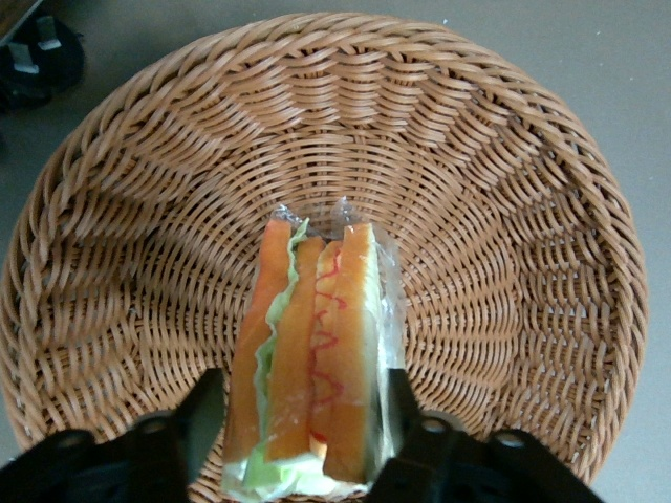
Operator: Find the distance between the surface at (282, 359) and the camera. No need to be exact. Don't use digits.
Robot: Five inches.
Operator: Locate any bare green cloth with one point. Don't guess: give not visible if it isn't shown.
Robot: not visible
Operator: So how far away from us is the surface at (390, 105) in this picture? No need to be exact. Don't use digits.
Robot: Eight inches.
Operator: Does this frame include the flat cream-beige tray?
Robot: No.
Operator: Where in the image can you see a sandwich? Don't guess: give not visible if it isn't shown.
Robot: (315, 367)
